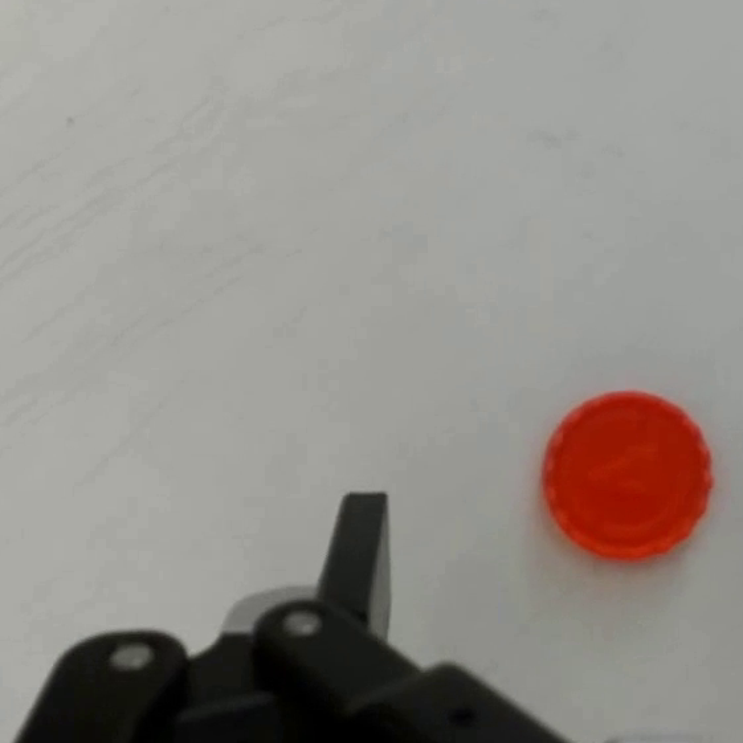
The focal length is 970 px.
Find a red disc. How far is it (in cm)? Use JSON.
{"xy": [629, 476], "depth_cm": 18.4}
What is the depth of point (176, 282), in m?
0.18
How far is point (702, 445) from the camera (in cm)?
18.4
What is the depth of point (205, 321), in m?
0.18
